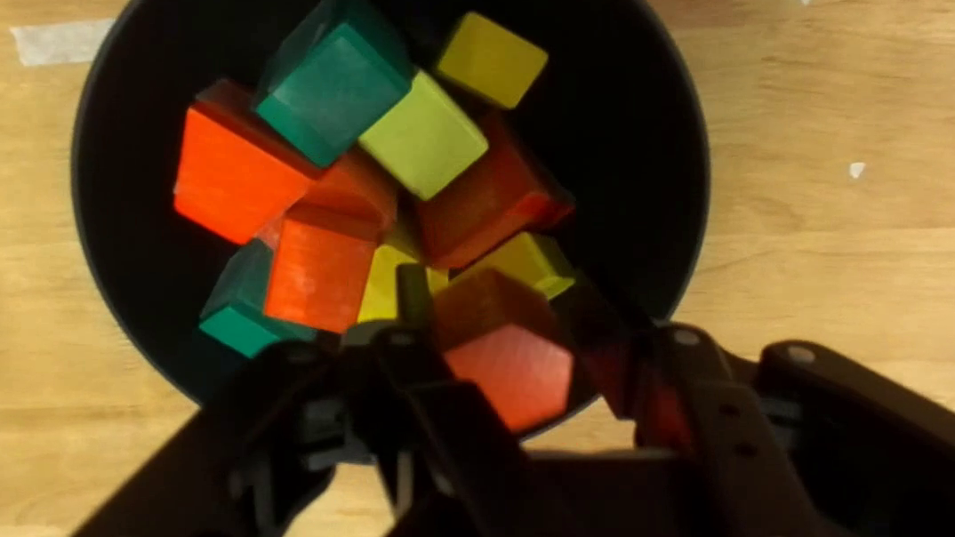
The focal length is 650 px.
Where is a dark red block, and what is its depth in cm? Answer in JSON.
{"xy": [485, 196], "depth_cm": 20.1}
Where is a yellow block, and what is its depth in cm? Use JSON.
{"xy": [378, 282], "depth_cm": 20.8}
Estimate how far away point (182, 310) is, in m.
0.21
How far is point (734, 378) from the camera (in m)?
0.11
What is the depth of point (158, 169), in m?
0.20
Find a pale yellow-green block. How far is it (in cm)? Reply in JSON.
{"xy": [427, 140], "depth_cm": 19.8}
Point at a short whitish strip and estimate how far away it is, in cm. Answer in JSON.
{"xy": [58, 42], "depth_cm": 22.0}
